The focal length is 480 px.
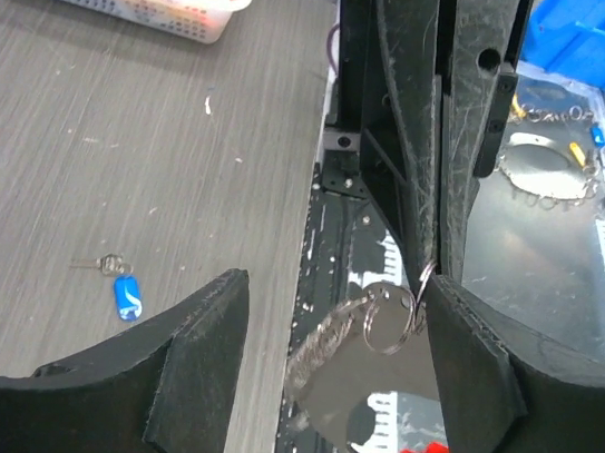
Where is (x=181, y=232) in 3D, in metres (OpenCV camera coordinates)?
(-0.135, 0.006, 0.555)

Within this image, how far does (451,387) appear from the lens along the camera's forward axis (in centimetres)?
11.2

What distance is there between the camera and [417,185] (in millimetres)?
153

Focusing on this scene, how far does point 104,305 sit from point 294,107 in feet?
1.17

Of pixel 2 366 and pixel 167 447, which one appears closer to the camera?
pixel 167 447

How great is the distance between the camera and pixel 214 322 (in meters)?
0.11

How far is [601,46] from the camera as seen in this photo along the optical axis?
0.80 metres

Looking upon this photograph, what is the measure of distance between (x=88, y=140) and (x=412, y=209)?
0.52 metres

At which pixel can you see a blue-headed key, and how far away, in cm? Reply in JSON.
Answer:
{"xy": [127, 297], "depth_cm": 50.4}

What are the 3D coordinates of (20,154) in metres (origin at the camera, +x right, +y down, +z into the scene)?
(-0.306, -0.079, 0.550)

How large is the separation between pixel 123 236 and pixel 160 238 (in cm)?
3.9

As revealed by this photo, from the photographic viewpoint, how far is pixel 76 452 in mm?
60

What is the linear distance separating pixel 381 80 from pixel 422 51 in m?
0.03

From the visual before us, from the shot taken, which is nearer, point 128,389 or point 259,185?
point 128,389

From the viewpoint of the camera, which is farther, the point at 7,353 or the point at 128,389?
the point at 7,353

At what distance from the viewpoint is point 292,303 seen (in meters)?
0.55

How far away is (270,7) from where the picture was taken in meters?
0.75

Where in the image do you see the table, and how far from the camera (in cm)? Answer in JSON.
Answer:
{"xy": [7, 150], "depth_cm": 54.8}

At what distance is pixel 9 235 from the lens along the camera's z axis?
0.51 metres
